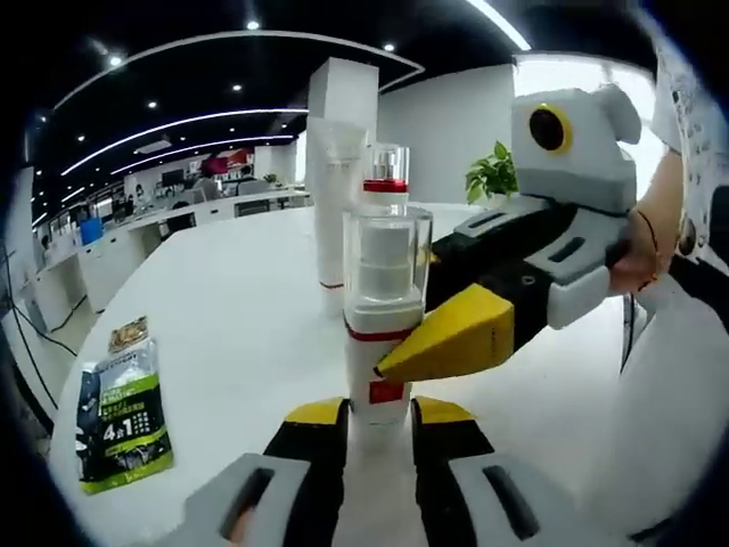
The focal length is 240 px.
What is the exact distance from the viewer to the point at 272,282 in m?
0.31

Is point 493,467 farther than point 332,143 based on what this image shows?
No

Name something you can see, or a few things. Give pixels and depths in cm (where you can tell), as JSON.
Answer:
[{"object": "clear-capped pump bottle", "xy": [383, 299]}, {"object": "white desk", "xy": [228, 296], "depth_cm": 26.5}, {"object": "tall white tube", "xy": [334, 205], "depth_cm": 19.4}, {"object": "green sachet", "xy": [123, 408]}, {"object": "red-collared bottle", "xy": [386, 177], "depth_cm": 21.4}]

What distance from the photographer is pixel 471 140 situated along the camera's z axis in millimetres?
2081

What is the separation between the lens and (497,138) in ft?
6.03

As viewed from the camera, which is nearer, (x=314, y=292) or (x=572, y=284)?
(x=572, y=284)

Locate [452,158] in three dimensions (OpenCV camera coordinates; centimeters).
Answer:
(88.1, -144.6, 233.8)

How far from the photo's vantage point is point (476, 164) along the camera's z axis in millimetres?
1024

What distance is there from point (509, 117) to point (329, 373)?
2.64 metres

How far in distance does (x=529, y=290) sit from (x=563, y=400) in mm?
146

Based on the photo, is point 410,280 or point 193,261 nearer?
point 410,280

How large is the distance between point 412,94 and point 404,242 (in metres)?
3.59

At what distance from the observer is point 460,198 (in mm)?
2411

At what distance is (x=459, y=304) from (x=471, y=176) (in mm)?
1185

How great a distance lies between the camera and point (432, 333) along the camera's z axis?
0.07 meters

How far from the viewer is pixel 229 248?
0.45 m

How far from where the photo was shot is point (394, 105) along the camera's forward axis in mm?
2784

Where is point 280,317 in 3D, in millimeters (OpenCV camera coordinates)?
(-97, 31, 233)
